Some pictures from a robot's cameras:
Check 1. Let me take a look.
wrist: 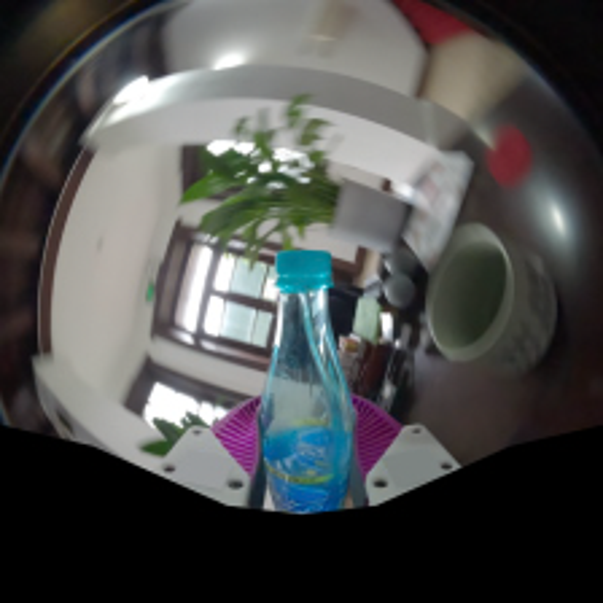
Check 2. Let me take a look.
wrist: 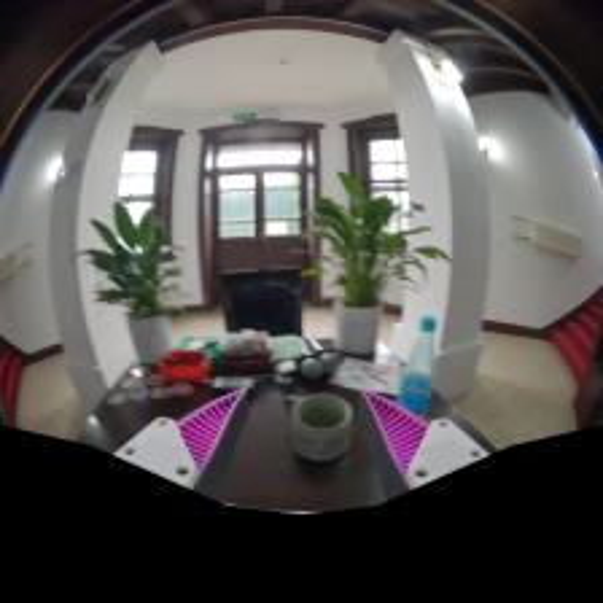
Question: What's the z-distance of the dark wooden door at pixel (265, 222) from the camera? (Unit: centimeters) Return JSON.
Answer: {"estimate_cm": 372.5}

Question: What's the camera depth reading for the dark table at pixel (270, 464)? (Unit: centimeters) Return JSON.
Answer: {"estimate_cm": 33.6}

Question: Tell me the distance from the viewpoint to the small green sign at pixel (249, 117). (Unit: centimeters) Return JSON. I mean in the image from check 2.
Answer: {"estimate_cm": 276.6}

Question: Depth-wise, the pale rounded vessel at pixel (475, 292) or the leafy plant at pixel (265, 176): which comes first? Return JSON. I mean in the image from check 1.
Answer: {"estimate": "pale rounded vessel"}

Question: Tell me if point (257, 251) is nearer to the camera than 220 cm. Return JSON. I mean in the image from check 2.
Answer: {"estimate": false}

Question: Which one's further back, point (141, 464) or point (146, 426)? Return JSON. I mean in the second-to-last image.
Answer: {"estimate": "point (146, 426)"}

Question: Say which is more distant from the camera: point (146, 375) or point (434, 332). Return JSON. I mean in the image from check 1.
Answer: {"estimate": "point (146, 375)"}

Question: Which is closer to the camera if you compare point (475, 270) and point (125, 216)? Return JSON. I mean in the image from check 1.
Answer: {"estimate": "point (475, 270)"}

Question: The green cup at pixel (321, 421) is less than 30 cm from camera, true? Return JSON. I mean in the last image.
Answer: {"estimate": false}

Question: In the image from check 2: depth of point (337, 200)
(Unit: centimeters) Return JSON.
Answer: {"estimate_cm": 338.0}

